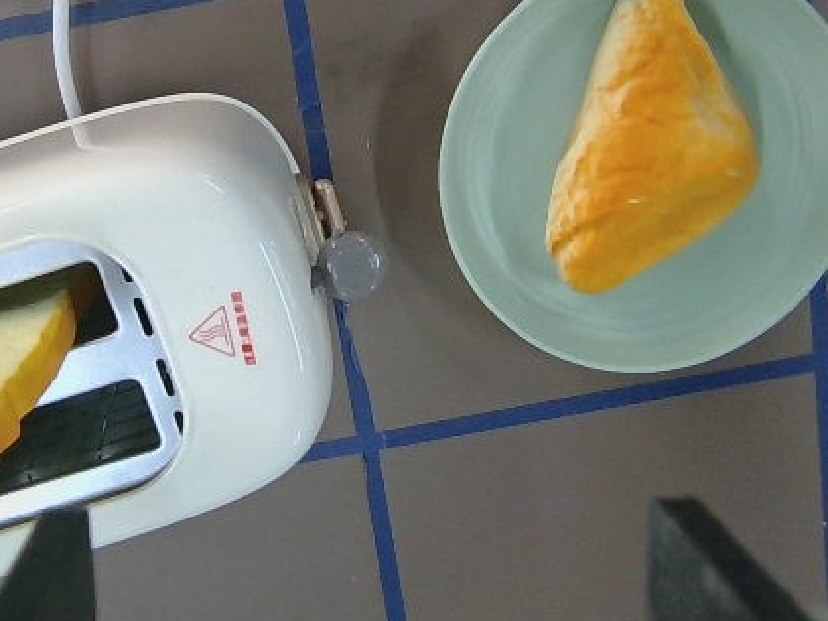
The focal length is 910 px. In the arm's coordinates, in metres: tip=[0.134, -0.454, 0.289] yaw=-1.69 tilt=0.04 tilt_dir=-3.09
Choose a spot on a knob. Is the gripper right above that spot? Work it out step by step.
Knob: at (351, 265)
Where the gripper would land: (329, 301)
Error right in the picture ≈ 0.008 m
Error up in the picture ≈ 0.012 m
Picture right, in the arm's axes = (cos(yaw), sin(yaw)) = (cos(-1.69), sin(-1.69)) = (-0.119, -0.993)
Picture up, in the arm's axes = (-sin(yaw), cos(yaw)) = (0.993, -0.119)
Move = error right * picture right + error up * picture up = 0.008 * (-0.119, -0.993) + 0.012 * (0.993, -0.119) = (0.011, -0.009) m
Target = tip + move = (0.134, -0.454) + (0.011, -0.009) = (0.145, -0.463) m
Length of the move = sqrt(0.011^2 + (-0.009)^2) = 0.014 m
Lined up (within 0.02 m)? 0.014 < 0.02, so yes
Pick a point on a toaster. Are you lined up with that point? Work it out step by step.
Toaster: at (196, 231)
Where the gripper would land: (329, 301)
Error right in the picture ≈ -0.042 m
Error up in the picture ≈ 0.029 m
Picture right, in the arm's axes = (cos(yaw), sin(yaw)) = (cos(-1.69), sin(-1.69)) = (-0.119, -0.993)
Picture up, in the arm's axes = (-sin(yaw), cos(yaw)) = (0.993, -0.119)
Move = error right * picture right + error up * picture up = -0.042 * (-0.119, -0.993) + 0.029 * (0.993, -0.119) = (0.034, 0.038) m
Target = tip + move = (0.134, -0.454) + (0.034, 0.038) = (0.168, -0.416) m
Length of the move = sqrt(0.034^2 + 0.038^2) = 0.051 m
Lined up (within 0.02 m)? 0.051 >= 0.02, so no
